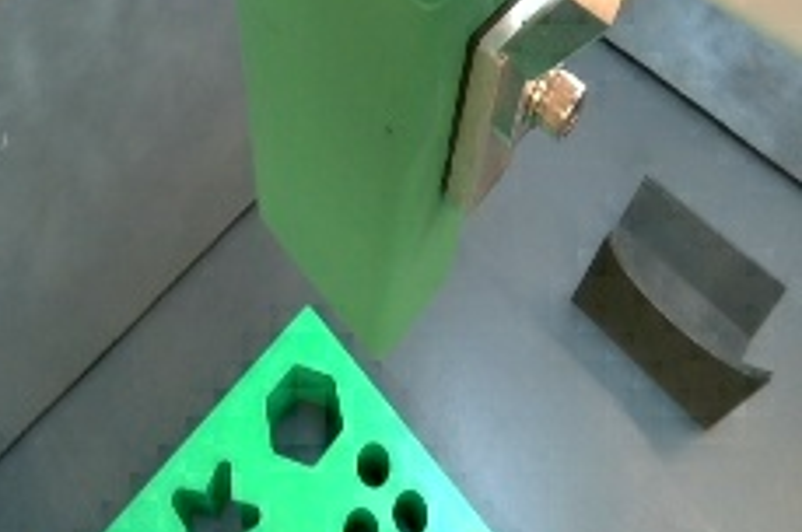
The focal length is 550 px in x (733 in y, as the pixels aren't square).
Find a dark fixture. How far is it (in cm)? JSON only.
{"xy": [688, 295], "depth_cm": 45.7}
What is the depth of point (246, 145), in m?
0.489
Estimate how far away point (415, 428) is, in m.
0.408
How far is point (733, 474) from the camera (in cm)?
39.4
